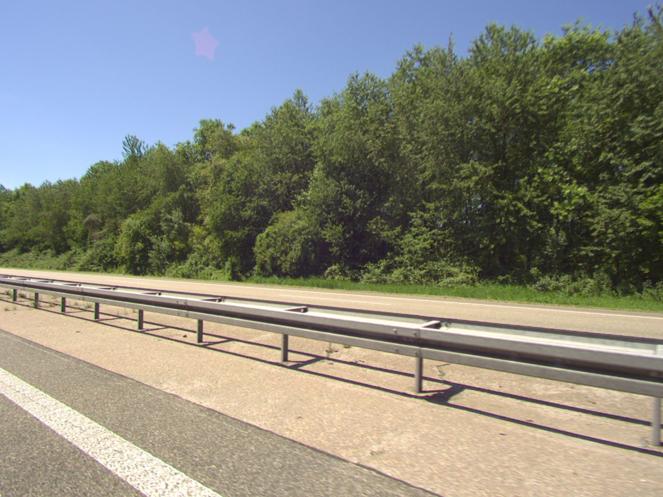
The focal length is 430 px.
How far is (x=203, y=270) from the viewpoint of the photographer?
44.2 meters

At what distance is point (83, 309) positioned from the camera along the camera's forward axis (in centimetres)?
1096

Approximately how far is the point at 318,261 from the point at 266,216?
755 cm

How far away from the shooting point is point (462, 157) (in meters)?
27.9

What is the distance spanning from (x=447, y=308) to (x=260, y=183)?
82.9 ft

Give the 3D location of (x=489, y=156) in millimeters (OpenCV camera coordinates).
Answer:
(10139, -5818, 28451)

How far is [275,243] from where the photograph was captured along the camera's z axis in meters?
34.3

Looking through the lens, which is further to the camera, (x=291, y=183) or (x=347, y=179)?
(x=291, y=183)

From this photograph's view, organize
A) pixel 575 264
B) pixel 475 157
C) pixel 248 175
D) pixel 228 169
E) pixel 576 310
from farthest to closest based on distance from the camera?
pixel 228 169 > pixel 248 175 > pixel 475 157 > pixel 575 264 > pixel 576 310

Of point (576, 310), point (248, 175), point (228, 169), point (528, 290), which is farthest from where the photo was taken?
point (228, 169)

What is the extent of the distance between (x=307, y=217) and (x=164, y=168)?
85.9 feet

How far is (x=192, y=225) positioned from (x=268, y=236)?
17450mm

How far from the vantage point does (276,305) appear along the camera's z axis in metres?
14.3

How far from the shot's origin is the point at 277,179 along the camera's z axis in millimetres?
36405

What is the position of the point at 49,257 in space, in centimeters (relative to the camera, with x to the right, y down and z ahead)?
(-5204, 164, 7422)

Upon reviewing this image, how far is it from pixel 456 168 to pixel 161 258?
3502 cm

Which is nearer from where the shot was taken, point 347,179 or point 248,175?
point 347,179

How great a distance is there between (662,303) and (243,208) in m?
29.0

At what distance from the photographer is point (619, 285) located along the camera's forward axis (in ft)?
76.7

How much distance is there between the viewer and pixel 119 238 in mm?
56256

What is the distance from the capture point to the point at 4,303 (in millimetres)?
12531

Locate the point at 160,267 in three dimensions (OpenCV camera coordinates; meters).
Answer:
(-19.92, 2.14, 48.12)

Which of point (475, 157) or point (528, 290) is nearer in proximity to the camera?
point (528, 290)
